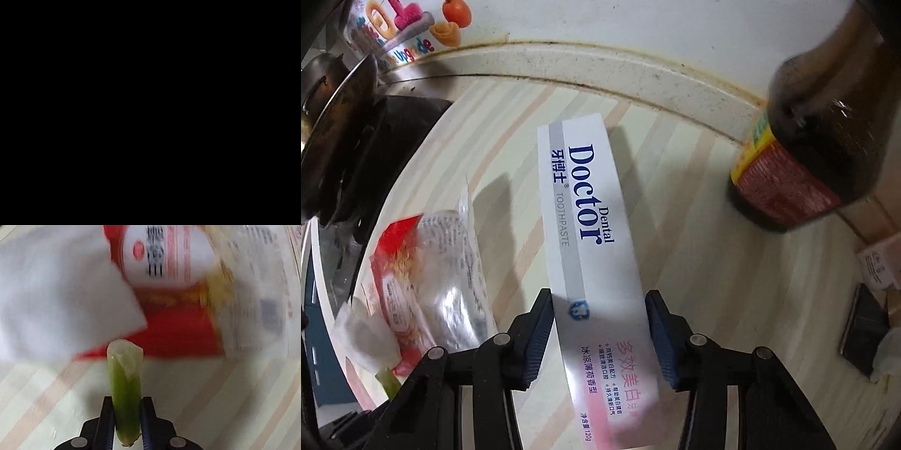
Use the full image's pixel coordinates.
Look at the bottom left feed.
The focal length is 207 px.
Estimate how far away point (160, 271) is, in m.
0.114
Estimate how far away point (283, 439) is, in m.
0.128
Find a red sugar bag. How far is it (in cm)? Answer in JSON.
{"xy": [169, 267], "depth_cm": 11.2}
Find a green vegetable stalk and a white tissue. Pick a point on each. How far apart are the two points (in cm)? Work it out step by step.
Green vegetable stalk: pixel (125, 386), depth ≈ 9.7 cm
White tissue: pixel (36, 301), depth ≈ 11.2 cm
Offset in the image plane ≈ 6.9 cm
Depth offset = 11.2 − 9.7 = 1.5 cm
Straight-line distance = √(offset in the image plane² + depth offset²) = √(6.9² + 1.5²) = 7.1 cm
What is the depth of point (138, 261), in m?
0.114
